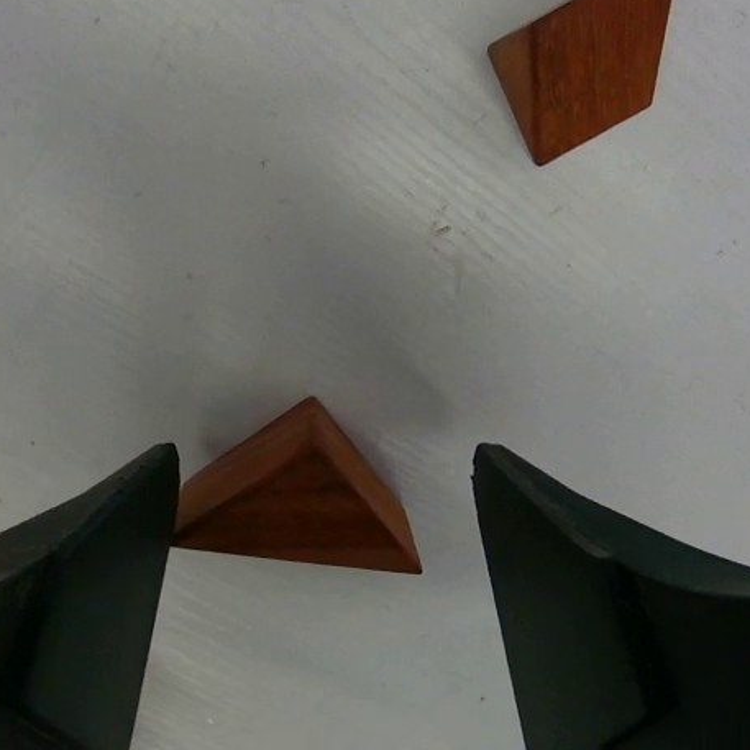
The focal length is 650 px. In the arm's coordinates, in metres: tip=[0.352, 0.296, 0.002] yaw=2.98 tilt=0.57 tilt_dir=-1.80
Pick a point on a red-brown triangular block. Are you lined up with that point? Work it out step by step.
Red-brown triangular block: pixel (299, 506)
Where the gripper would land: (330, 444)
Error right in the image ≈ -0.008 m
Error up in the image ≈ -0.009 m
Image right, in the arm's axes = (cos(yaw), sin(yaw)) = (cos(2.98), sin(2.98)) = (-0.987, 0.161)
Image up, in the arm's axes = (-sin(yaw), cos(yaw)) = (-0.161, -0.987)
Move = error right × image right + error up × image up = -0.008 × (-0.987, 0.161) + (-0.009) × (-0.161, -0.987) = (0.009, 0.008) m
Goal = tip + move = (0.352, 0.296) + (0.009, 0.008) = (0.361, 0.304) m
Length of the move = √(0.009² + 0.008²) = 0.012 m
Lined up (within 0.02 m)? 0.012 < 0.02, so yes
